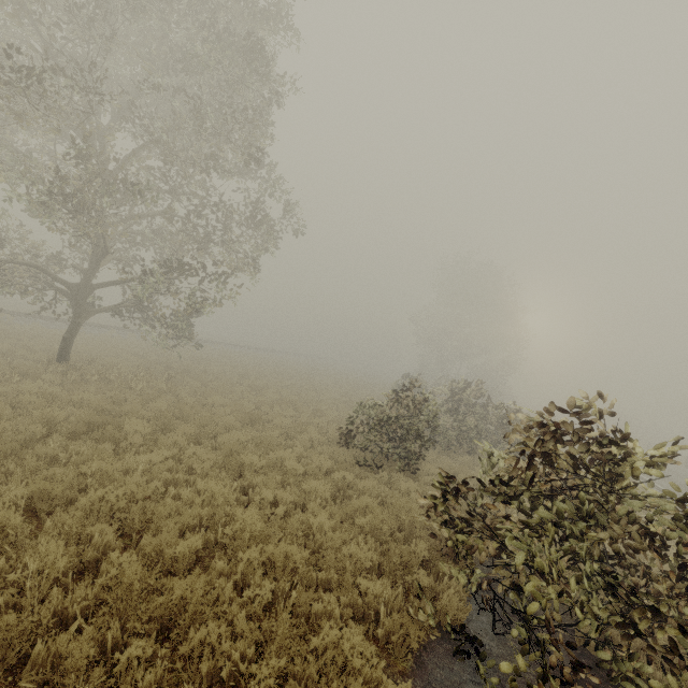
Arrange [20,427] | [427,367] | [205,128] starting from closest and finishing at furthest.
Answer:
[20,427] → [205,128] → [427,367]

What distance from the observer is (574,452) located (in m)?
4.09

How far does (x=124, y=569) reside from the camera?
172 inches

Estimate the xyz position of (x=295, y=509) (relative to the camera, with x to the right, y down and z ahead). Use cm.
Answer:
(-109, 367, 764)

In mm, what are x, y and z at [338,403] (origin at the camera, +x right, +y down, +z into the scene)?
(-352, 3547, 20453)

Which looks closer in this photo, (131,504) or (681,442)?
(131,504)

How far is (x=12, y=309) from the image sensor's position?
30891mm

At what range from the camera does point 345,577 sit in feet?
17.0

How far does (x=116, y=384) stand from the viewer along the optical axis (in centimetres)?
1251

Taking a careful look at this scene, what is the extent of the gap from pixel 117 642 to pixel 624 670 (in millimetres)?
5691

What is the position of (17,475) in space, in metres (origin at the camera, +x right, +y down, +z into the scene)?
(-5.78, 2.33, 6.09)

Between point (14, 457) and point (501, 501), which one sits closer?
point (501, 501)

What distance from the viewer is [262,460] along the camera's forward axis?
855 centimetres

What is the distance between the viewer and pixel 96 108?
13.5 metres

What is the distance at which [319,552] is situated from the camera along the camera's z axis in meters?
6.23

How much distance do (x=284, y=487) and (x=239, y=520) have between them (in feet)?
8.62

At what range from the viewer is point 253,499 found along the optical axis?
7.31 meters

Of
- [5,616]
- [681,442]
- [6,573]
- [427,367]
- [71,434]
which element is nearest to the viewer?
[5,616]

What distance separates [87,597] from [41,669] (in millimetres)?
929

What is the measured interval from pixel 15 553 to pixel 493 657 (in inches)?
272

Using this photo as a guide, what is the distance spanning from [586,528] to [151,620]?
519 cm

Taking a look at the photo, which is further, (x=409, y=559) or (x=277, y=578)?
(x=409, y=559)
